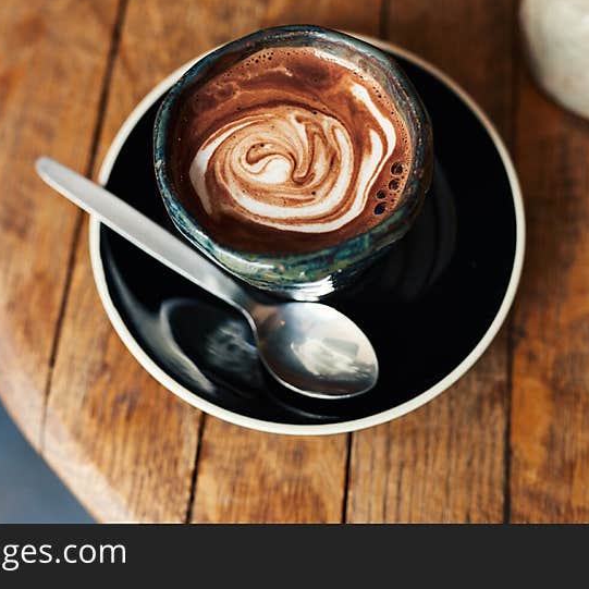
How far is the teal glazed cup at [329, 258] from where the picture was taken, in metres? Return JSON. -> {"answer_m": 0.39}
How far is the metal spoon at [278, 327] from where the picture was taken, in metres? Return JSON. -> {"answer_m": 0.43}
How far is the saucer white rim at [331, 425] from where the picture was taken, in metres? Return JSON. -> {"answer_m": 0.41}
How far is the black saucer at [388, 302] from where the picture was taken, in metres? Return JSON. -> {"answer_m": 0.44}
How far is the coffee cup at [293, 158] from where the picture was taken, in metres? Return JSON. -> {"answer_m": 0.42}
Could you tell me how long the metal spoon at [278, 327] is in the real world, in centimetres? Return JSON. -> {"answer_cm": 13}
